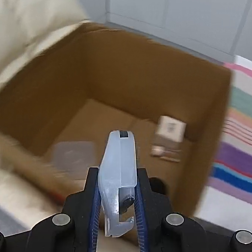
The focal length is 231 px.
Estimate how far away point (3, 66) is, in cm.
44.5
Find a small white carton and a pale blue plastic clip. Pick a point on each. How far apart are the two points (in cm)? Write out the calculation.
Small white carton: at (170, 128), depth ≈ 47.0 cm
Pale blue plastic clip: at (119, 164), depth ≈ 10.4 cm
Difference across the image ≈ 11.5 cm
Depth difference = 47.0 − 10.4 = 36.6 cm
Distance = √(difference across the image² + depth difference²) = √(11.5² + 36.6²) = 38.4 cm
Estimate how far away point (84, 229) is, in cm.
7.7
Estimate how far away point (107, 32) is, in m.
0.410
